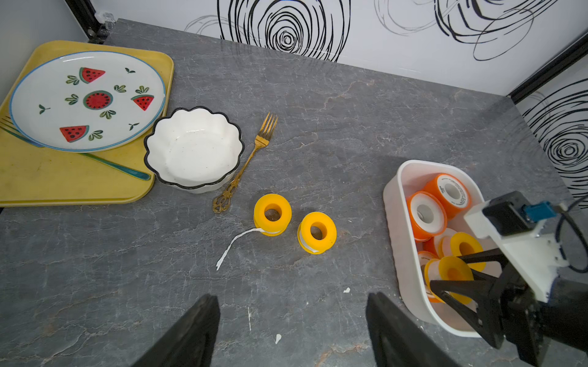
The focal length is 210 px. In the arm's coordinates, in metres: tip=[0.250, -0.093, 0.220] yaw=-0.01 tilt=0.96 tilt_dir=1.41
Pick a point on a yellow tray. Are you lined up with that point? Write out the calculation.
Yellow tray: pixel (60, 184)
Spot straight below the gripper: (258, 299)
Error right in the picture ≈ -0.289 m
Error up in the picture ≈ 0.137 m
Picture right, in the arm's axes = (cos(yaw), sin(yaw)) = (cos(-0.01), sin(-0.01)) = (1.000, -0.010)
Picture up, in the arm's axes = (-sin(yaw), cos(yaw)) = (0.010, 1.000)
Move = error right × picture right + error up × picture up = -0.289 × (1.000, -0.010) + 0.137 × (0.010, 1.000) = (-0.288, 0.140) m
New position = tip + move = (0.250, -0.093) + (-0.288, 0.140) = (-0.038, 0.047) m
Distance to move = √((-0.288)² + 0.140²) = 0.320 m
Lined up (within 0.02 m)? 0.320 ≥ 0.02, so no
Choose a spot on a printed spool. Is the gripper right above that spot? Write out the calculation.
Printed spool: pixel (317, 219)
Spot straight below the gripper: (258, 299)
Error right in the picture ≈ 0.083 m
Error up in the picture ≈ 0.104 m
Picture right, in the arm's axes = (cos(yaw), sin(yaw)) = (cos(-0.01), sin(-0.01)) = (1.000, -0.010)
Picture up, in the arm's axes = (-sin(yaw), cos(yaw)) = (0.010, 1.000)
Move = error right × picture right + error up × picture up = 0.083 × (1.000, -0.010) + 0.104 × (0.010, 1.000) = (0.084, 0.103) m
New position = tip + move = (0.250, -0.093) + (0.084, 0.103) = (0.334, 0.010) m
Distance to move = √(0.084² + 0.103²) = 0.133 m
Lined up (within 0.02 m)? 0.133 ≥ 0.02, so no
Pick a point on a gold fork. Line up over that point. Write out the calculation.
Gold fork: pixel (221, 203)
Spot straight below the gripper: (258, 299)
Error right in the picture ≈ -0.067 m
Error up in the picture ≈ 0.126 m
Picture right, in the arm's axes = (cos(yaw), sin(yaw)) = (cos(-0.01), sin(-0.01)) = (1.000, -0.010)
Picture up, in the arm's axes = (-sin(yaw), cos(yaw)) = (0.010, 1.000)
Move = error right × picture right + error up × picture up = -0.067 × (1.000, -0.010) + 0.126 × (0.010, 1.000) = (-0.066, 0.127) m
New position = tip + move = (0.250, -0.093) + (-0.066, 0.127) = (0.184, 0.034) m
Distance to move = √((-0.066)² + 0.127²) = 0.143 m
Lined up before moving (within 0.02 m)? 0.143 ≥ 0.02, so no
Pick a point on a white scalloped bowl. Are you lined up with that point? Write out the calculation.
White scalloped bowl: pixel (194, 147)
Spot straight below the gripper: (258, 299)
Error right in the picture ≈ -0.123 m
Error up in the picture ≈ 0.216 m
Picture right, in the arm's axes = (cos(yaw), sin(yaw)) = (cos(-0.01), sin(-0.01)) = (1.000, -0.010)
Picture up, in the arm's axes = (-sin(yaw), cos(yaw)) = (0.010, 1.000)
Move = error right × picture right + error up × picture up = -0.123 × (1.000, -0.010) + 0.216 × (0.010, 1.000) = (-0.121, 0.217) m
New position = tip + move = (0.250, -0.093) + (-0.121, 0.217) = (0.129, 0.124) m
Distance to move = √((-0.121)² + 0.217²) = 0.248 m
Lined up (within 0.02 m)? 0.248 ≥ 0.02, so no
